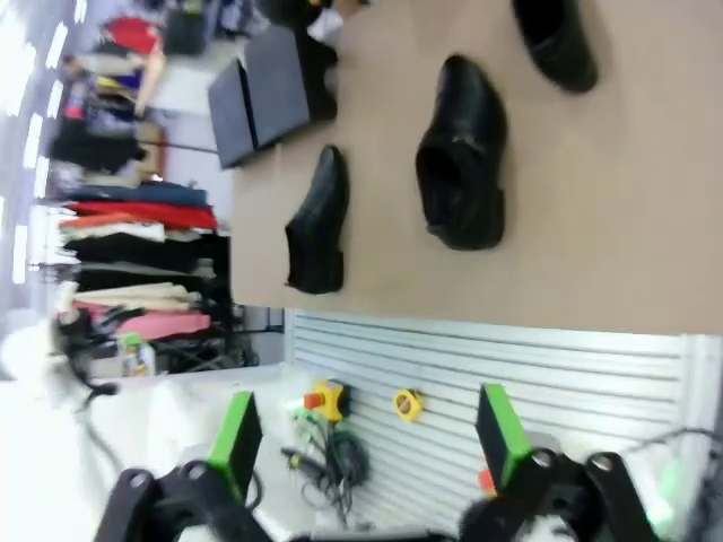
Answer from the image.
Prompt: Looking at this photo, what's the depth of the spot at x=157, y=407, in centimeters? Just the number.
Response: 86.4

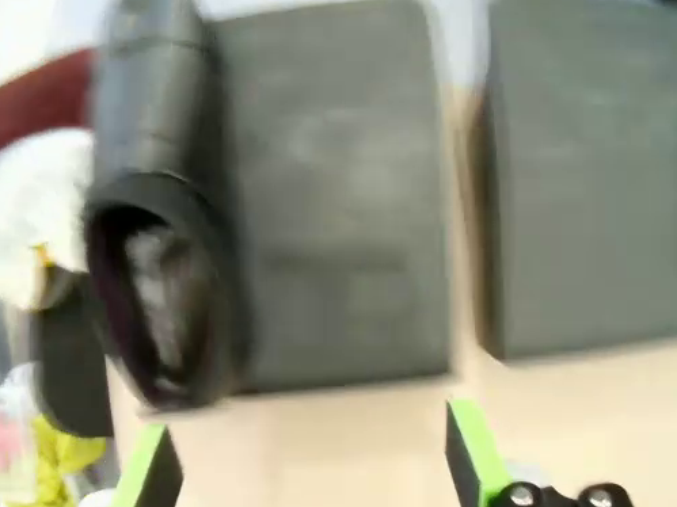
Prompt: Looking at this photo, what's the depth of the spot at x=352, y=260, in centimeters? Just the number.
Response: 29.3

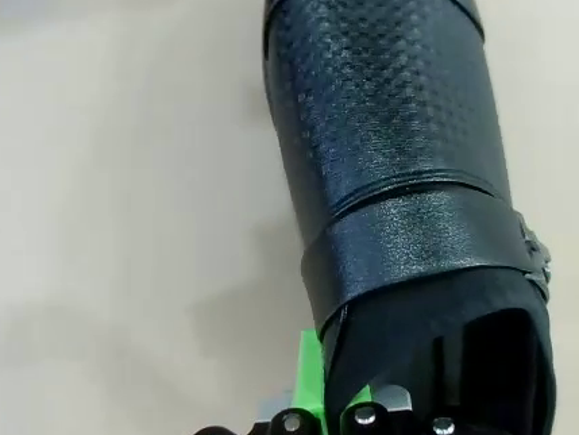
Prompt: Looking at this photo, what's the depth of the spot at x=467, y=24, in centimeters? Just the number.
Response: 14.3

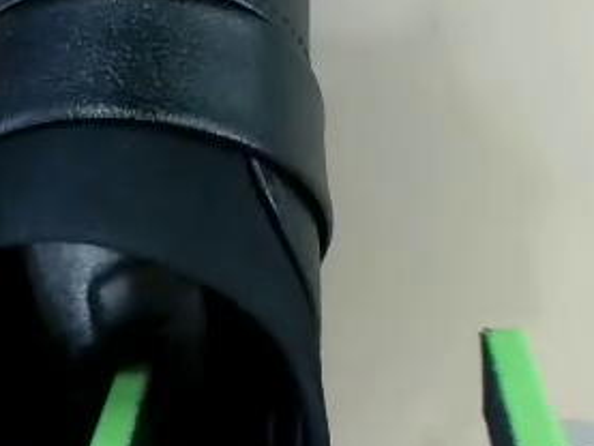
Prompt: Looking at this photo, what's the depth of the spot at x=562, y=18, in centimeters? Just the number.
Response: 19.8

